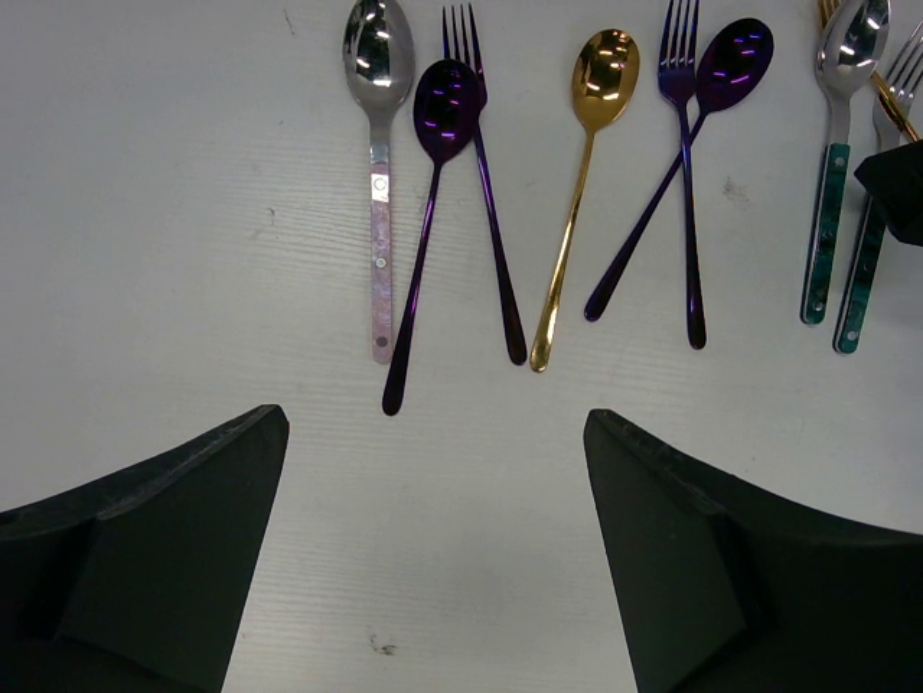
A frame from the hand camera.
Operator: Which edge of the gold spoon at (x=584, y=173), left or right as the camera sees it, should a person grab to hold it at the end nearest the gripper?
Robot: Left
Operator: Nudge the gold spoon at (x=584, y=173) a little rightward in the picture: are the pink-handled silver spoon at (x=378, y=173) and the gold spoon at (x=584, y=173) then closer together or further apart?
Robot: Further apart
